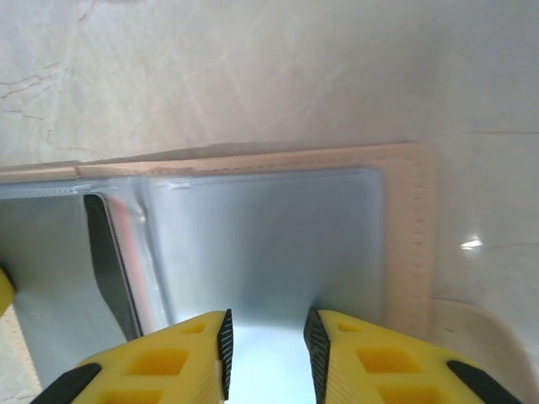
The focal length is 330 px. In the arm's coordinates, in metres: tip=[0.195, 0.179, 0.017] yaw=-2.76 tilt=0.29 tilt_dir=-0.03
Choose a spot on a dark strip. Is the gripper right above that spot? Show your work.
Dark strip: pixel (114, 262)
Where the gripper would land: (278, 308)
Gap right in the image ≈ -0.057 m
Gap up in the image ≈ 0.008 m
Image right, in the arm's axes = (cos(yaw), sin(yaw)) = (cos(-2.76), sin(-2.76)) = (-0.928, -0.372)
Image up, in the arm's axes = (-sin(yaw), cos(yaw)) = (0.372, -0.928)
Move = gap right · image right + gap up · image up = -0.057 · (-0.928, -0.372) + 0.008 · (0.372, -0.928) = (0.056, 0.014) m
Target = tip + move = (0.195, 0.179) + (0.056, 0.014) = (0.251, 0.193) m
Distance to move = √(0.056² + 0.014²) = 0.058 m
Lined up (within 0.02 m)? 0.058 ≥ 0.02, so no
